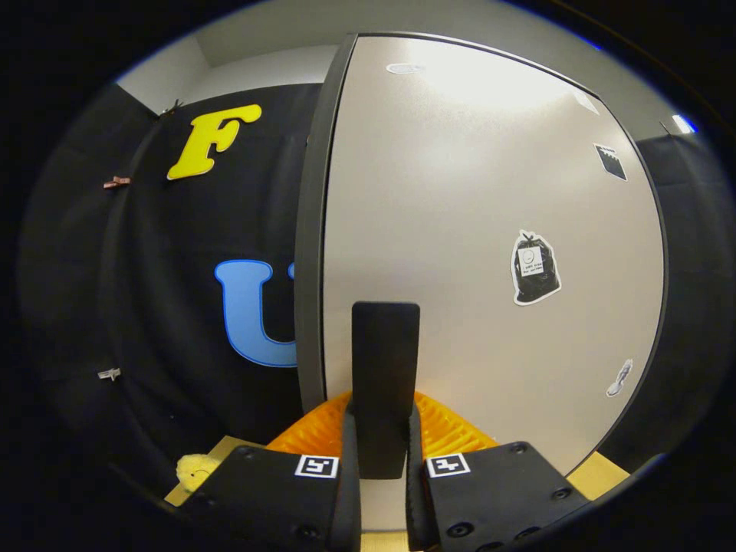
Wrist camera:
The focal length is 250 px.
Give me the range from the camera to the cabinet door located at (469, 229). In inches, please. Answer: approx. 5.9 inches
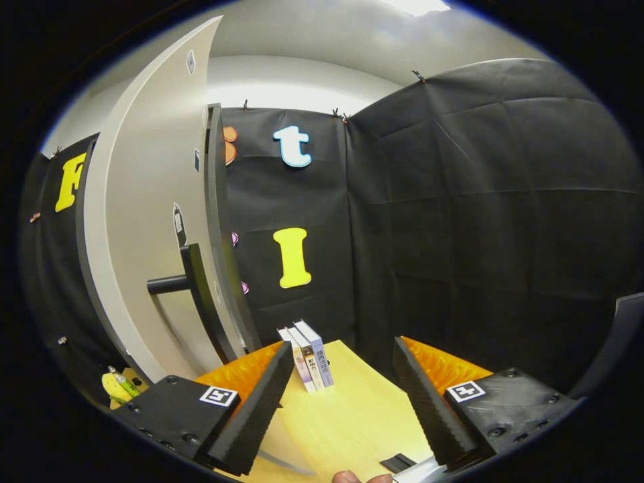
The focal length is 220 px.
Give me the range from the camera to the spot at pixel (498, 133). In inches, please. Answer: approx. 17.6 inches
